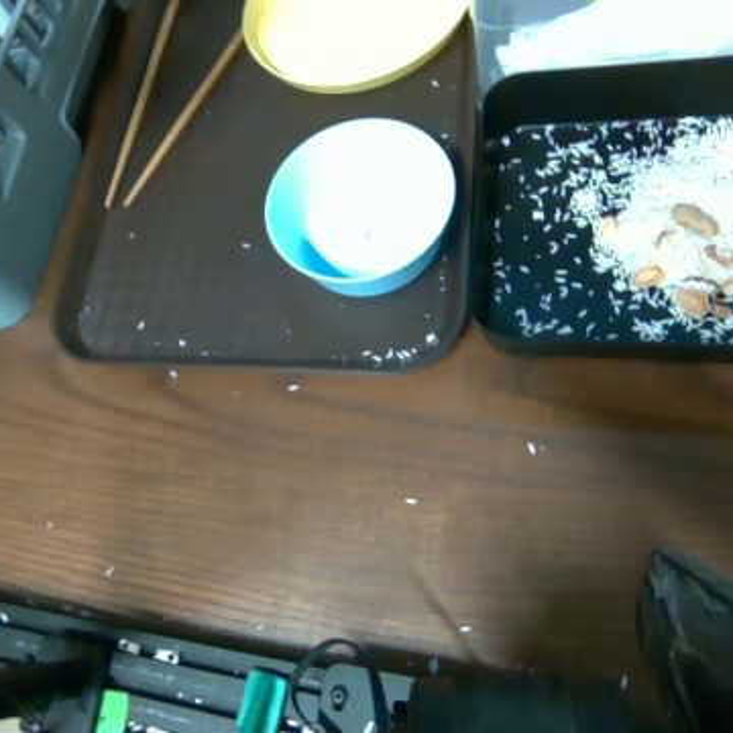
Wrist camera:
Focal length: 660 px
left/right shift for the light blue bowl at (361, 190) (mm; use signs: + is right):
+37
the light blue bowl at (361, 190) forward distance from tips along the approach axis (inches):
15
